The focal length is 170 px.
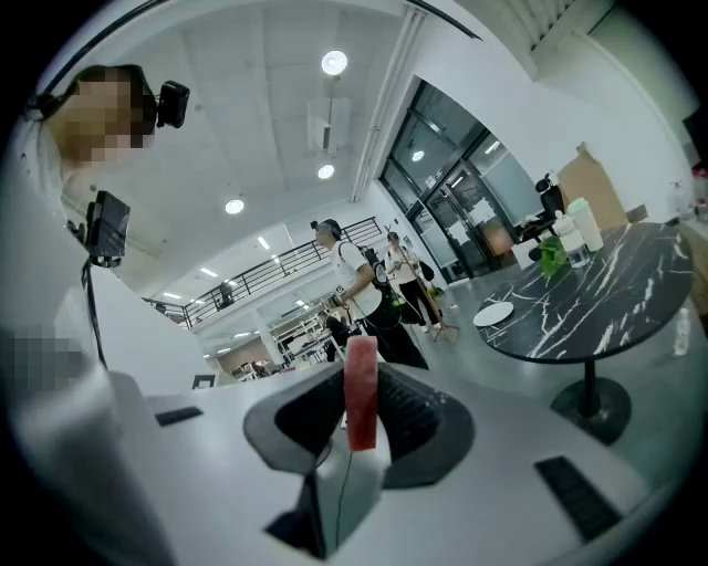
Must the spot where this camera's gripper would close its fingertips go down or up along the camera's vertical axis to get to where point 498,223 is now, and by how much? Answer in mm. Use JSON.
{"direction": "up", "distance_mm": 1255}

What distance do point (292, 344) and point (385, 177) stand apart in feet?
18.82

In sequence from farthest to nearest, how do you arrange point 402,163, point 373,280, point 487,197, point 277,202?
point 277,202 → point 402,163 → point 487,197 → point 373,280

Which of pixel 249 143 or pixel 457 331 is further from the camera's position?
pixel 249 143

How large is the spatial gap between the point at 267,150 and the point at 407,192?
4.20 meters

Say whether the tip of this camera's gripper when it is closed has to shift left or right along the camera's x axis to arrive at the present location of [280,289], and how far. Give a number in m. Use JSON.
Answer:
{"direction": "left", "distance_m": 2.277}

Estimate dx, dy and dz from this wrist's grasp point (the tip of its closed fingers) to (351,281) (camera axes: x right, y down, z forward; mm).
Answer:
(-40, -54, 1160)

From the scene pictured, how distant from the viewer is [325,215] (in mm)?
5741

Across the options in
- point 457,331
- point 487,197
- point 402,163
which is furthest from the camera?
point 402,163

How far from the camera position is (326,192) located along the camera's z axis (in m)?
5.82

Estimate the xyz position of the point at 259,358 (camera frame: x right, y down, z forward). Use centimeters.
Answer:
(-397.2, 313.9, 583.9)

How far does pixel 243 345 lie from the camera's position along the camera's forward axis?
19.285ft

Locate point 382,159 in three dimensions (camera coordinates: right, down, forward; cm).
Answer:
(77.1, -379.7, 448.9)

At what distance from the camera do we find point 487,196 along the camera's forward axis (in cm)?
269.1

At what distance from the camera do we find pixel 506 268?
9.739 ft

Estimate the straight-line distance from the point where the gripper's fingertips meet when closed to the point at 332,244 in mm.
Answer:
1362

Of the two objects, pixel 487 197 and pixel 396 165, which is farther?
pixel 396 165

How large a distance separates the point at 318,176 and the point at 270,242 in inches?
114.84

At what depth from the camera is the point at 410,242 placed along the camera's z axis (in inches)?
200.25

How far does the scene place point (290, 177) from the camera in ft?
14.75

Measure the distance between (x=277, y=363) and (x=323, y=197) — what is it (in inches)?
231.38

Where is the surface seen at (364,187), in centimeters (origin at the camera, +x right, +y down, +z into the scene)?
(26.2, -349.2, 569.2)

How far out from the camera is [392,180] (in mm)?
5028

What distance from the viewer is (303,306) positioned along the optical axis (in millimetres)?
5367

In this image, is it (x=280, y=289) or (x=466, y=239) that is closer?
(x=466, y=239)

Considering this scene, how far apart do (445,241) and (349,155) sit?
160.56 inches

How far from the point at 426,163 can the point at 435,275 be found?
319.6 cm
